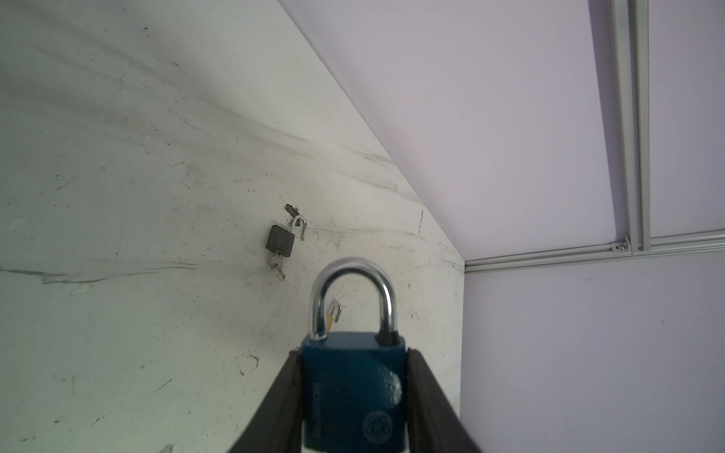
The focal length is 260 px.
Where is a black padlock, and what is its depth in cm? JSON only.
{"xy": [280, 239], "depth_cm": 31.2}
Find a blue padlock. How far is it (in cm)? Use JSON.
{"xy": [353, 364], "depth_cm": 8.5}
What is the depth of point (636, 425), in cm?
47.7
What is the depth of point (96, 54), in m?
0.223
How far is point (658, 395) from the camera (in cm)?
47.8
